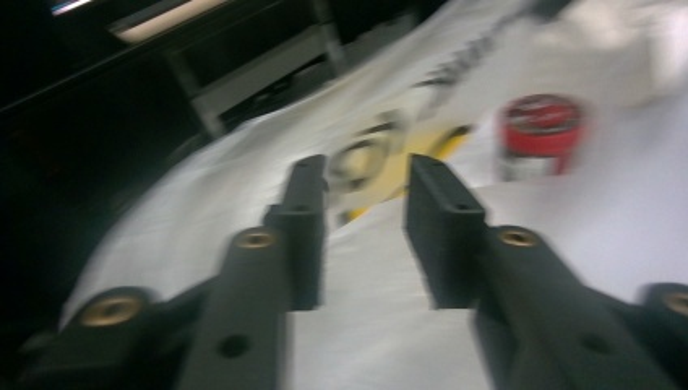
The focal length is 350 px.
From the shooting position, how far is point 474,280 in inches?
3.29

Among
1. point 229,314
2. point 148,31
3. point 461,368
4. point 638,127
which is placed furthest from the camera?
point 148,31

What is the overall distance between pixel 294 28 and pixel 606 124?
178.9cm

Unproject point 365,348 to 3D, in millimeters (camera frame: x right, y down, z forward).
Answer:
(17, 115, 260)

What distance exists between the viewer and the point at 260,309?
0.196ft

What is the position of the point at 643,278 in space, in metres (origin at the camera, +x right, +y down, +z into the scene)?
(0.209, 0.059, 0.242)

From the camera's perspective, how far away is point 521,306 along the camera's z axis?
0.200 feet

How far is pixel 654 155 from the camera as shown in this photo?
0.32 metres

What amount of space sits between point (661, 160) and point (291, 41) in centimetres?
180.3

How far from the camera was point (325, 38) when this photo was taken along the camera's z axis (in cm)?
187.1

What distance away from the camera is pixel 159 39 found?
992 millimetres

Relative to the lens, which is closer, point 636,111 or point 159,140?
point 636,111

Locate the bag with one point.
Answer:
[390, 171]

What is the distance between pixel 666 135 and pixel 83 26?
1.62m

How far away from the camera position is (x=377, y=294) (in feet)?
0.95

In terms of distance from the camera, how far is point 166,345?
0.205ft

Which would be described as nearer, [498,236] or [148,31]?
[498,236]

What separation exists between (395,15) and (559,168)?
2615 mm
